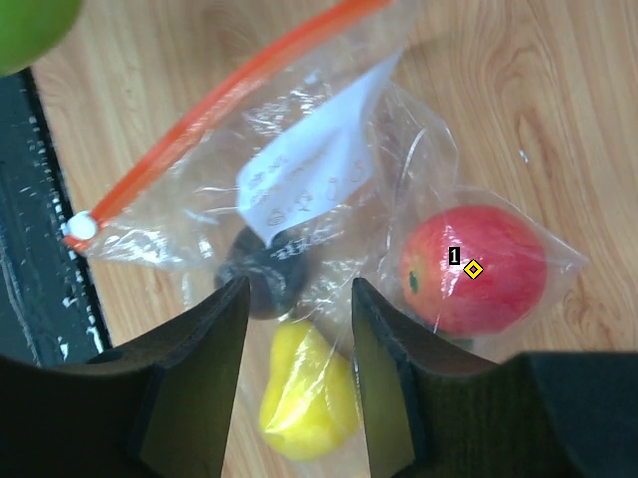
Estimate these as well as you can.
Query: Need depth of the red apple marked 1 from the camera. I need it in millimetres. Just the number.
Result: 204
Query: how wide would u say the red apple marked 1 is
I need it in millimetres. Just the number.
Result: 80
